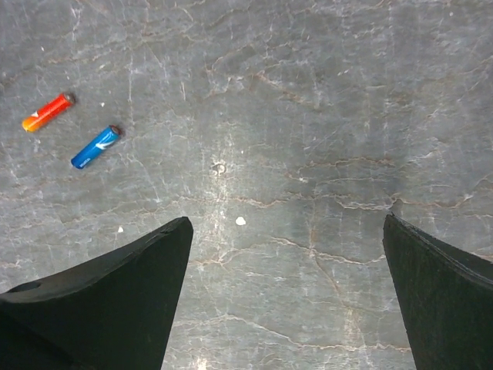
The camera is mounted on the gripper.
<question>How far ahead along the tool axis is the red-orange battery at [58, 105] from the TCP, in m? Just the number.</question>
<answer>0.120</answer>
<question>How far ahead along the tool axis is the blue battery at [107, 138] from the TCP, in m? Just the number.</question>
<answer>0.099</answer>
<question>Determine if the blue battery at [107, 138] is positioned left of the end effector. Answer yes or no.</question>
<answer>Yes.</answer>
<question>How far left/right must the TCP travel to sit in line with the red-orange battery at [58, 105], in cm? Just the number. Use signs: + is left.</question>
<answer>16.9</answer>
